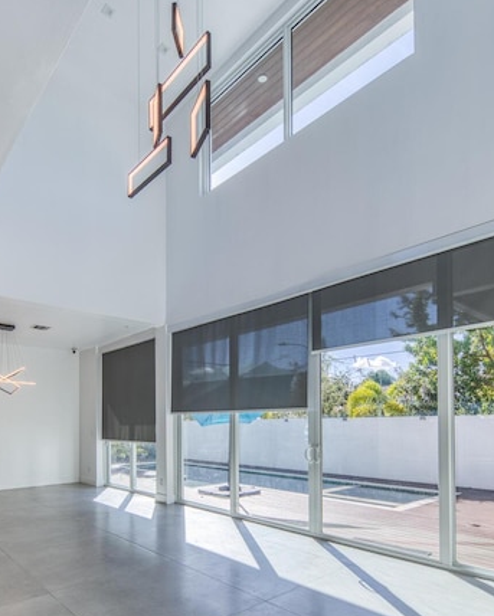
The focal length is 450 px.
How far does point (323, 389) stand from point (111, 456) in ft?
18.1

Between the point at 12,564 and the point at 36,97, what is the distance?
3944 mm

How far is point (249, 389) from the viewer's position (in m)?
5.91

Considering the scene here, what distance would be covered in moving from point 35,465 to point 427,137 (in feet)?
28.5

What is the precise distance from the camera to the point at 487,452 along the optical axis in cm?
405

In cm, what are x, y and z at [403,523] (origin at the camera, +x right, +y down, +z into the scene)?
(161, 226, 445)

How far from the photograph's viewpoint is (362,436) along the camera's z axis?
483cm

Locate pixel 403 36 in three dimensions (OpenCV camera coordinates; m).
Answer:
(1.45, -2.49, 5.25)

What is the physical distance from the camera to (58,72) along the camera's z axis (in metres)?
6.92

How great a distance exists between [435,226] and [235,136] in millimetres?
3738

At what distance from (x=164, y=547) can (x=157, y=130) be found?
4.01 m

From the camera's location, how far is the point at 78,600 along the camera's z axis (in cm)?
295

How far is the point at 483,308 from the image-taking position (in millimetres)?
4134

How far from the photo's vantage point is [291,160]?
584 cm

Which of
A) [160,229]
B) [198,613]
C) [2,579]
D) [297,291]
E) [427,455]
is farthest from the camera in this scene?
[160,229]

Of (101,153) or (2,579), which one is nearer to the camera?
(2,579)

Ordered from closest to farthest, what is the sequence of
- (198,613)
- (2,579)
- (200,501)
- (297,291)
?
(198,613) < (2,579) < (297,291) < (200,501)

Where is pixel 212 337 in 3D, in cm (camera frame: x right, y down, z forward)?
(-54, 51, 661)

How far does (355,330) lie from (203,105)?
8.44 feet

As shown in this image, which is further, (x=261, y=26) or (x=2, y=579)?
(x=261, y=26)

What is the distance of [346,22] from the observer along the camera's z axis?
233 inches

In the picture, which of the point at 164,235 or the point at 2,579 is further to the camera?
the point at 164,235

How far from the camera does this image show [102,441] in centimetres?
875
